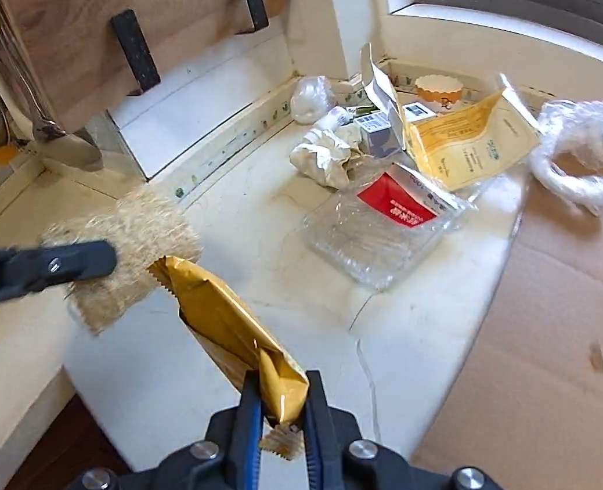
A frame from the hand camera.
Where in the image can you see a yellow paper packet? <466, 144>
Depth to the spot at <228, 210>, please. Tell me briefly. Somewhere near 35.2cm.
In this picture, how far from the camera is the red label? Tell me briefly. About 28.2cm from the camera.
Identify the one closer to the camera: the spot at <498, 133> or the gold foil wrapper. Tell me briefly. The gold foil wrapper is nearer.
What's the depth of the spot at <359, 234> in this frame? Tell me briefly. 29.1cm from the camera.
